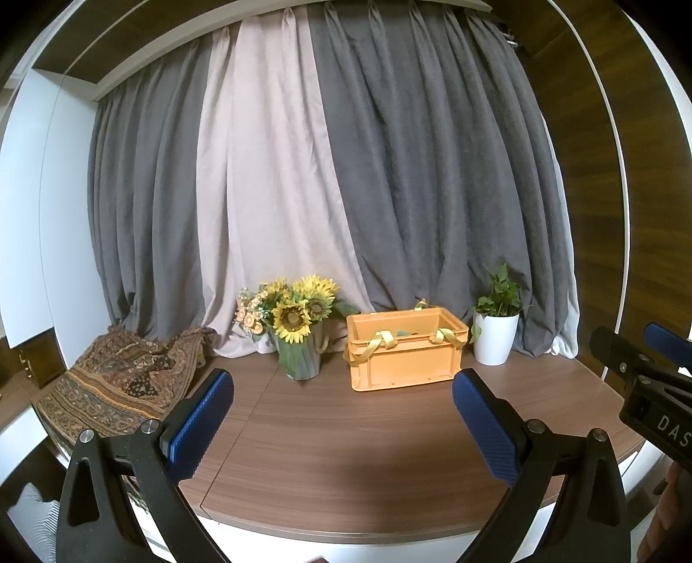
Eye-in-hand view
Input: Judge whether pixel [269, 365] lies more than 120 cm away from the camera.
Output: no
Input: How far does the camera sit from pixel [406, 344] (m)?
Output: About 0.593 m.
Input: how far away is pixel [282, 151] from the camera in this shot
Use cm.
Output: Its depth is about 68.2 cm.
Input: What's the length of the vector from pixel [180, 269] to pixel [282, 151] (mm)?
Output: ~511 mm
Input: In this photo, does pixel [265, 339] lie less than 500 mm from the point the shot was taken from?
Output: no
